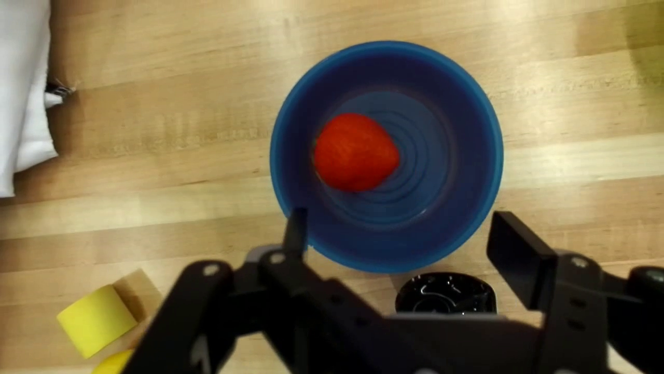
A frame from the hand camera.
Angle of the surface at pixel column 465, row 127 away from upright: 15°
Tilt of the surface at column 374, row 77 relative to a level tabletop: 69°
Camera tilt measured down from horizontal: 80°
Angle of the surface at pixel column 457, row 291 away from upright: 72°
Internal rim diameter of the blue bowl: 11.0 cm
